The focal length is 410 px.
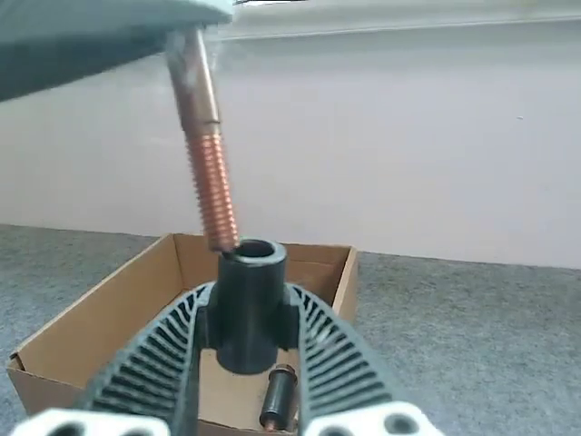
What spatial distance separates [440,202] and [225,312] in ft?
1.20

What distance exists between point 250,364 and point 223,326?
0.01m

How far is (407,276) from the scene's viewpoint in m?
0.42

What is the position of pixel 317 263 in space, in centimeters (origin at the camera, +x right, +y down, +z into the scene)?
(2.8, 4.7, 36.4)

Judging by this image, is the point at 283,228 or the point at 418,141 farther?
the point at 283,228

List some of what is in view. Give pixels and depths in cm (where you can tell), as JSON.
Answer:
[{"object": "sleeve", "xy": [250, 267], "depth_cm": 10.7}, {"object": "bolt", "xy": [211, 177]}]

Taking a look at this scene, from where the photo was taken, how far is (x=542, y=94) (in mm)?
371

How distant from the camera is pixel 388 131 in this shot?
0.42 m

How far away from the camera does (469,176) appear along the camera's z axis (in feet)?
1.36

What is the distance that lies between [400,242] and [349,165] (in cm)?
10.3

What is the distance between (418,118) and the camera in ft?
1.34

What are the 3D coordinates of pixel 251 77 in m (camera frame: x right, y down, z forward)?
(-0.037, -0.141, 0.439)

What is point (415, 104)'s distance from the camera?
40.6 cm

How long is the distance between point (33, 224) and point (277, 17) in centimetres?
47.6

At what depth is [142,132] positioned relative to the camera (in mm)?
501

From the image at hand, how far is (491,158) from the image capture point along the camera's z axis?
0.40 meters

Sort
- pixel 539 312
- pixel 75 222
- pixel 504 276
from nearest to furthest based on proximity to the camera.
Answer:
pixel 539 312 < pixel 504 276 < pixel 75 222
